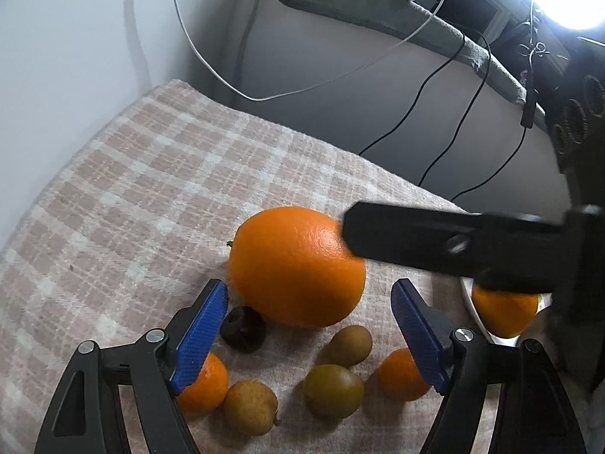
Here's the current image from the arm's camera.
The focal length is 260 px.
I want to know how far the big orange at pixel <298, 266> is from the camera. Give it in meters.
0.115 m
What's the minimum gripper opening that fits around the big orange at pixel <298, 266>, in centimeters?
6.9 cm
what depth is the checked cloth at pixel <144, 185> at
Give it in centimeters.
16.6 cm
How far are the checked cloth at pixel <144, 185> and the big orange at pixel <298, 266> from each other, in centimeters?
13.5 cm
